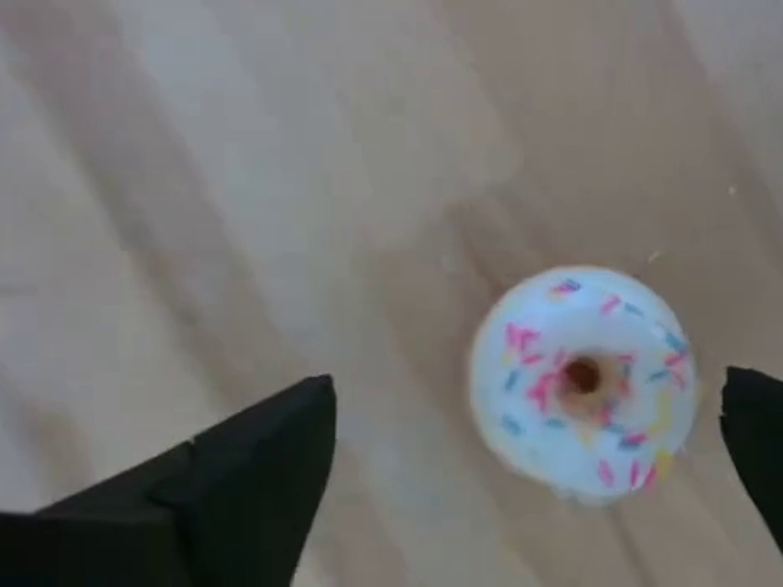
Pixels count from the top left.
Hey, how wide's the tiny blue donut @ (583, 382)? Give it in m.
0.050 metres
